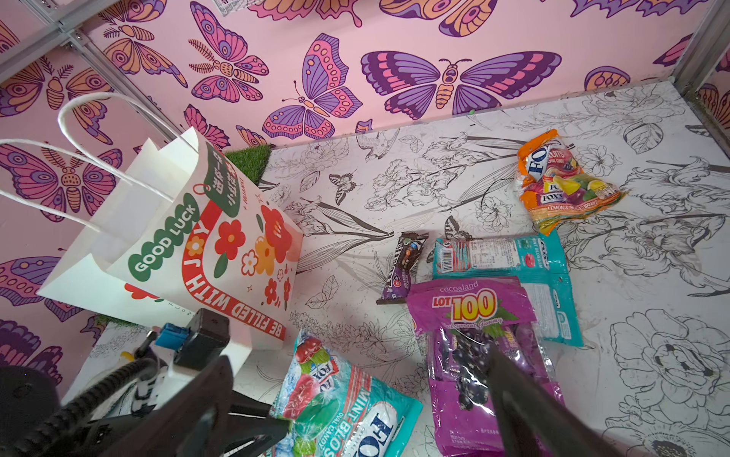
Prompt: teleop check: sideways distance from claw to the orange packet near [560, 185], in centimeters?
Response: Right 28 cm

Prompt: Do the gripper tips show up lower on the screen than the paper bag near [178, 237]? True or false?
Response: True

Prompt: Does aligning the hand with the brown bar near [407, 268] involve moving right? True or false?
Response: True

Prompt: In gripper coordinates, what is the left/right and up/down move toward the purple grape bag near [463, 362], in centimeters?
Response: Right 11 cm and down 16 cm

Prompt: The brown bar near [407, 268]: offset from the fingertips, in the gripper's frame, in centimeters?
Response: Right 7 cm, down 15 cm and forward 27 cm

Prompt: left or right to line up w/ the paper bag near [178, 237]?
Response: Left

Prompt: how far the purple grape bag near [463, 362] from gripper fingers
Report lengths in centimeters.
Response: ~23 cm

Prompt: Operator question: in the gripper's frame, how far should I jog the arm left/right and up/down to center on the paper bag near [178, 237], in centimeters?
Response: Left 18 cm and down 4 cm

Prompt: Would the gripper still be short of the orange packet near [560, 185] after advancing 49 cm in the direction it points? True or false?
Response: False

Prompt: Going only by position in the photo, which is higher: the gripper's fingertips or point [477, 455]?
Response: The gripper's fingertips

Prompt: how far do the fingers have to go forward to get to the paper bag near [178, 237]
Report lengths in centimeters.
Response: ~16 cm

